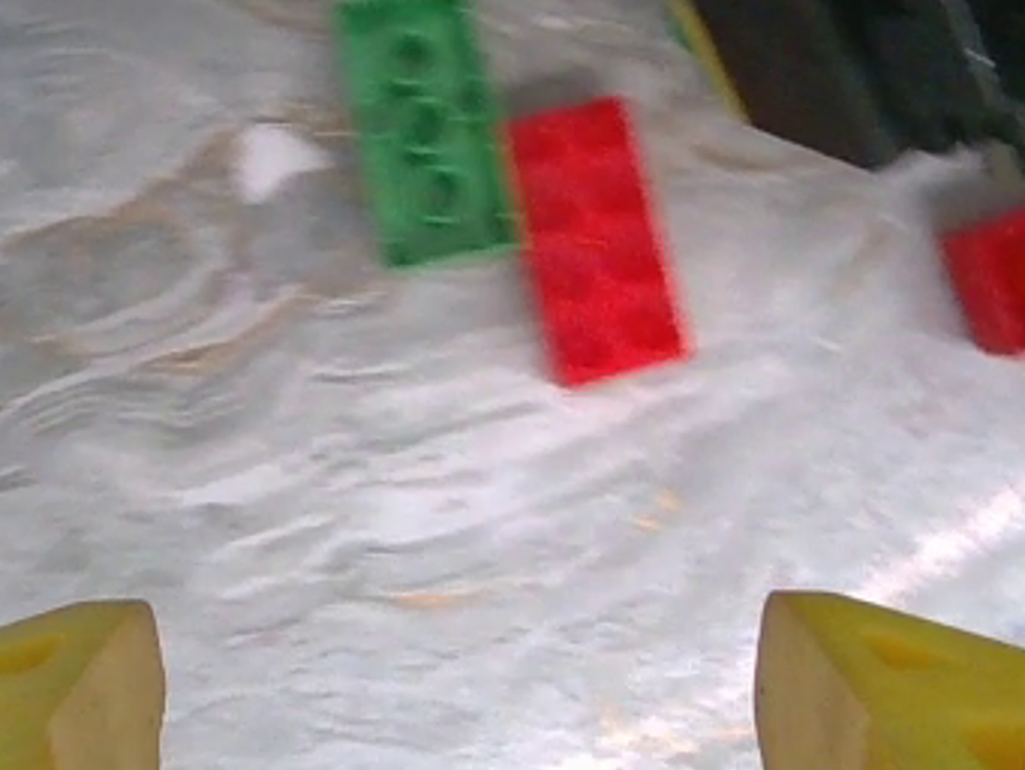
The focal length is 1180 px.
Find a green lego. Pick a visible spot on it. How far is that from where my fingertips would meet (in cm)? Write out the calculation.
Where the fingertips would meet: at (455, 662), depth ≈ 9.3 cm
Green lego: at (425, 121), depth ≈ 27.4 cm
Ahead = object depth - fingertip depth = 27.4 - 9.3 = 18.1 cm
Right of the fingertips ≈ -0.4 cm
Down from the fingertips ≈ -5.7 cm
Total distance = √(ahead² + right² + down²) = √(18.1² + (-0.4)² + (-5.7)²) = 19.0 cm
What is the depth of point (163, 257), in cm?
28.7
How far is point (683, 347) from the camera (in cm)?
27.3
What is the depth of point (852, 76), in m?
0.220
